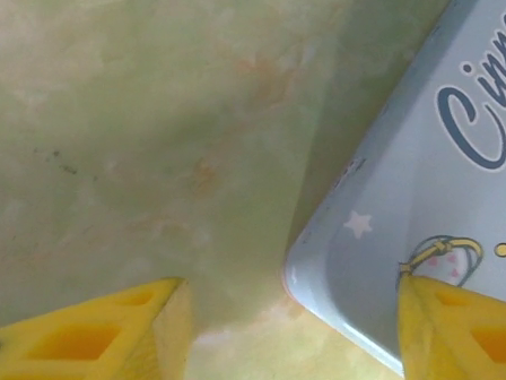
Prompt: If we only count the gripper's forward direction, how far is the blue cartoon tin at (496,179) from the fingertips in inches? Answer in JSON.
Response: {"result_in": 0.9}

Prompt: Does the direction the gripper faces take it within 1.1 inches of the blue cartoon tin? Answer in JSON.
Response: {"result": false}

